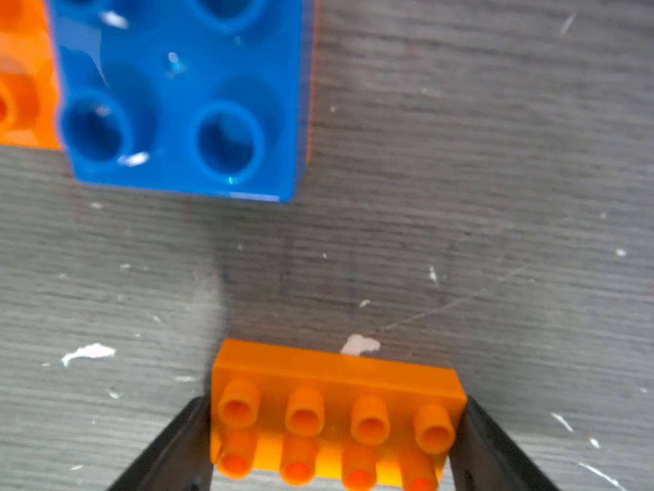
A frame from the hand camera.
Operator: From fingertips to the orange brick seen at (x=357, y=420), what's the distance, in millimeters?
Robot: 17
